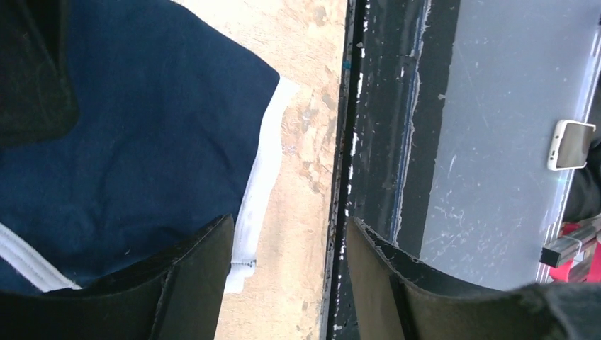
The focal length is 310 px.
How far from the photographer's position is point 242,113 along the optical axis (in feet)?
0.57

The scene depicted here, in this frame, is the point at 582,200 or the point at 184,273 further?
the point at 582,200

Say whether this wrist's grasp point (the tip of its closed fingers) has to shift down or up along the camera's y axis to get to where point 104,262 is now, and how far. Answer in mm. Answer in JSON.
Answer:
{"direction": "down", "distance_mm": 21}

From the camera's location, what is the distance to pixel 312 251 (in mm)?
247

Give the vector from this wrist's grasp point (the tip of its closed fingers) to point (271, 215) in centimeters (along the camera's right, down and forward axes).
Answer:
(-1.6, 0.7, 6.8)

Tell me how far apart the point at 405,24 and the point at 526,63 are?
0.23 metres

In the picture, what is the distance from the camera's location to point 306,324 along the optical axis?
0.851 ft

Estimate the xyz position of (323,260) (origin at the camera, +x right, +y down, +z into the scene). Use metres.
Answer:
(0.016, 0.074, 0.256)

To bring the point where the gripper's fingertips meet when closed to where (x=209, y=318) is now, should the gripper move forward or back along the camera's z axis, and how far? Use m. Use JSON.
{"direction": "back", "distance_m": 0.040}

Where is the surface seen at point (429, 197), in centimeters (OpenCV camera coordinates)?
(12.8, 2.7, 31.3)

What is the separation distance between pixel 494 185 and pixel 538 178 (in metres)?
0.15

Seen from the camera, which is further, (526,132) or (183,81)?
(526,132)

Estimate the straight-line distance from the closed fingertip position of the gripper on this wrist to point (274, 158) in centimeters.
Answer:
6.0

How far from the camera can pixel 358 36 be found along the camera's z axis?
229 millimetres

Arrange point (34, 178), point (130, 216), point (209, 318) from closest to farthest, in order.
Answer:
point (209, 318)
point (34, 178)
point (130, 216)

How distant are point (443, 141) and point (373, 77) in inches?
4.55

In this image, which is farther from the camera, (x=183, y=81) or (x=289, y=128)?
(x=289, y=128)

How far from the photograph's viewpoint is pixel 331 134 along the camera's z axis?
0.23 meters

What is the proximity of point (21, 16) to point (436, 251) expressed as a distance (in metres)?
0.37

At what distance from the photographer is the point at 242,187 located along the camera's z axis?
18.7 cm

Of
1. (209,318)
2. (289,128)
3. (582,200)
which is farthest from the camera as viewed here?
(582,200)

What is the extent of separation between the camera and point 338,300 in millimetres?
272

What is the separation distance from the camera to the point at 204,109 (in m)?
0.16

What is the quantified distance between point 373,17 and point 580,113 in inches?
20.16

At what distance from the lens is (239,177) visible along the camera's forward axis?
184mm

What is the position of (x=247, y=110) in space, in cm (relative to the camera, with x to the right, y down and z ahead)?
(-3.3, -3.5, 17.6)

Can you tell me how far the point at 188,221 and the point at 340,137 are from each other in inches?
5.02
